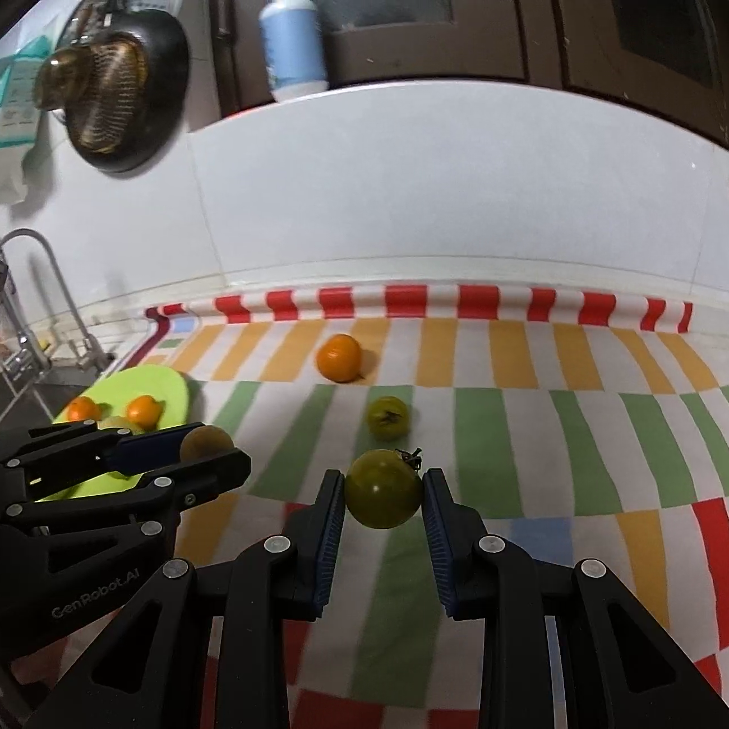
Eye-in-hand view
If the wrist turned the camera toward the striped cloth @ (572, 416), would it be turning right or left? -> right
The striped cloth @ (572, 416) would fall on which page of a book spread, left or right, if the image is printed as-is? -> right
